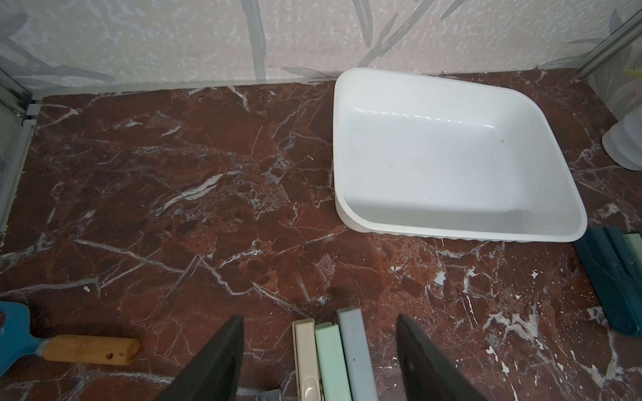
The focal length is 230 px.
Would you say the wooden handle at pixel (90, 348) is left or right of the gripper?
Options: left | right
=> left
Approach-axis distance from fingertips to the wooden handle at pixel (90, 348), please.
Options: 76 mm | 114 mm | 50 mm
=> 76 mm
